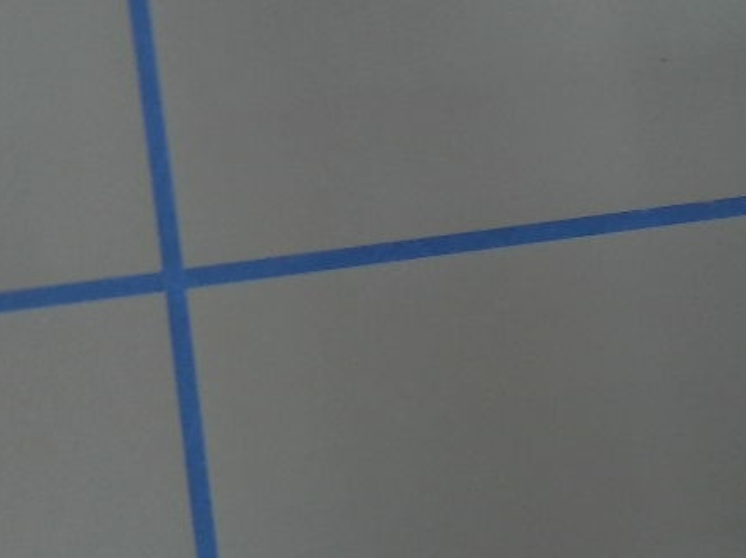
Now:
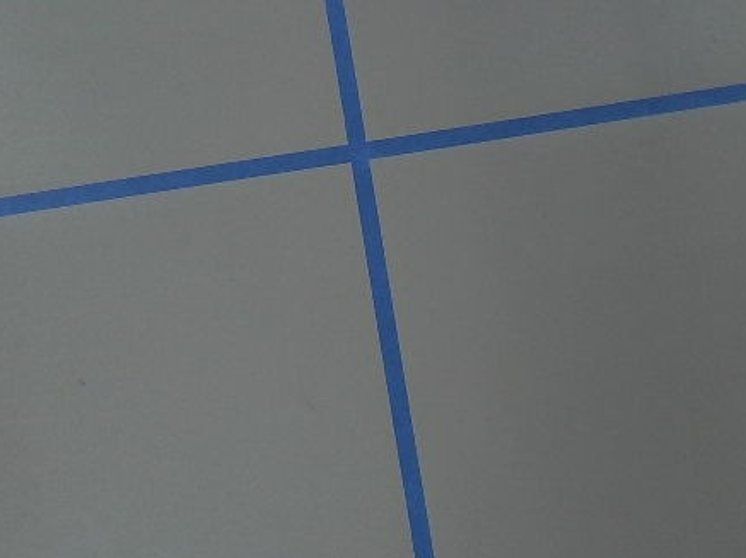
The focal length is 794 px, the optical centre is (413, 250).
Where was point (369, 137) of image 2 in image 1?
[187, 264]
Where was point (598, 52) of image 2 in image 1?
[449, 174]
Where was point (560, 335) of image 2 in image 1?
[393, 492]
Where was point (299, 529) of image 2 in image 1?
out of view
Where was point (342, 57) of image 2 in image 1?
[160, 172]
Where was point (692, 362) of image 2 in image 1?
[539, 526]
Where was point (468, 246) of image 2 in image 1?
[293, 390]
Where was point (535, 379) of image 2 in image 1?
[362, 542]
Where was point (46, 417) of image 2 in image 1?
out of view
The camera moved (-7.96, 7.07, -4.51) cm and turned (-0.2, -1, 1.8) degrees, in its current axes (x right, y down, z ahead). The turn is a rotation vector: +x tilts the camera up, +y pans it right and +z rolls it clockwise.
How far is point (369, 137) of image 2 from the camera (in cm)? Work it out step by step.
In image 1: (187, 264)
Lens distortion: small
Corrected for the turn = (187, 264) rotated by (0.2, 1, -1.8) degrees = (202, 268)
Disparity in x = 202 - 369 = -167 px
Pixels from centre = 202 - 413 = -211 px
Depth = (focal length · move right - pixels from centre · move ahead) / disparity = (794 · (-7.96) - (-211) · (-4.51)) / (-167) = (-6320.24 - 951.61) / (-167) = -7271.85 / (-167) = 43.5 cm
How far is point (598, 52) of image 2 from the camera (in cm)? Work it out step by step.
In image 1: (449, 174)
Lens distortion: small
Corrected for the turn = (449, 174) rotated by (0.2, 1, -1.8) degrees = (460, 170)
Disparity in x = 460 - 598 = -138 px
Pixels from centre = 460 - 413 = 47 px
Depth = (focal length · move right - pixels from centre · move ahead) / disparity = (794 · (-7.96) - 47 · (-4.51)) / (-138) = (-6320.24 - (-211.97)) / (-138) = -6108.27 / (-138) = 44.3 cm
